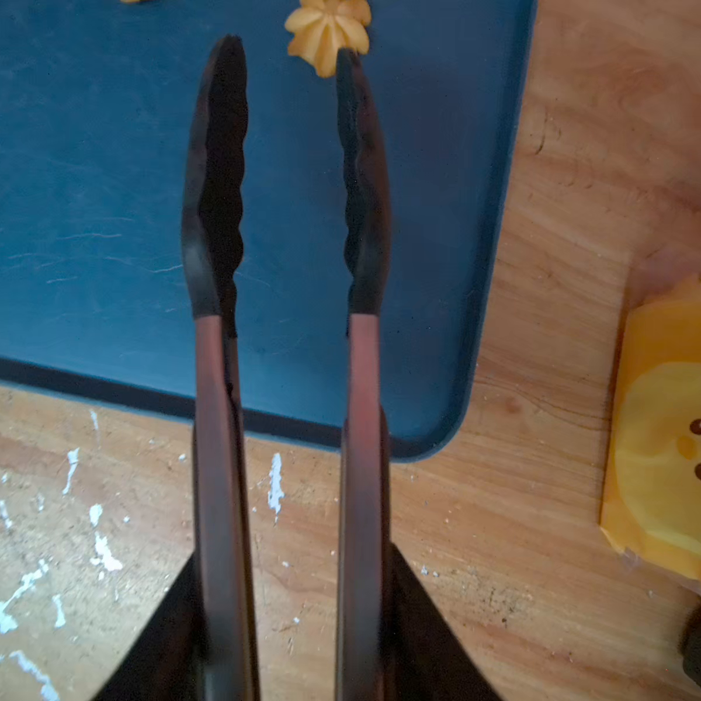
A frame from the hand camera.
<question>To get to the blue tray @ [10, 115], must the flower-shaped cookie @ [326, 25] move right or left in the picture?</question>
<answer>Left.</answer>
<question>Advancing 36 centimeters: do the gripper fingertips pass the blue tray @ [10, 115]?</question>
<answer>Yes.</answer>
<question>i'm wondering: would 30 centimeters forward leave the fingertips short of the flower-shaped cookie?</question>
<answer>No.</answer>
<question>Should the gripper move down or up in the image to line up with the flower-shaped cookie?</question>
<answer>Up.</answer>
